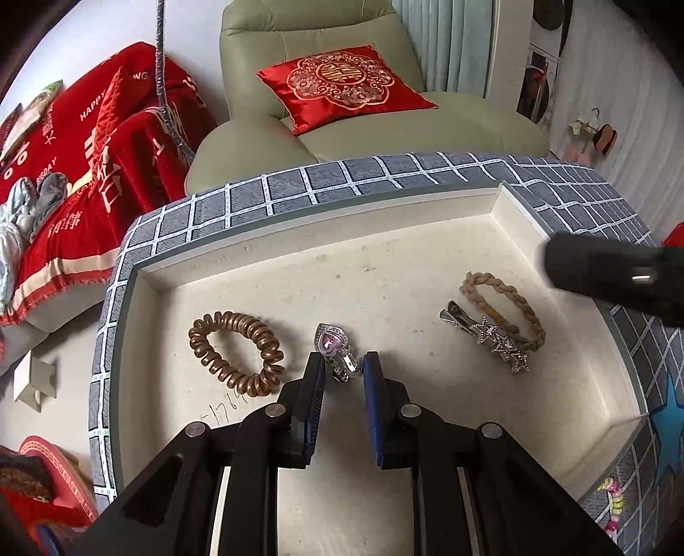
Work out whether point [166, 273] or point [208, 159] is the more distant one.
point [208, 159]
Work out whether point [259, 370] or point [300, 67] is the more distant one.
point [300, 67]
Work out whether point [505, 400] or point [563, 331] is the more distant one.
point [563, 331]
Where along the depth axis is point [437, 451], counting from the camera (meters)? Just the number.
0.055
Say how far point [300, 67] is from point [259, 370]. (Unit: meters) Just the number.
0.840
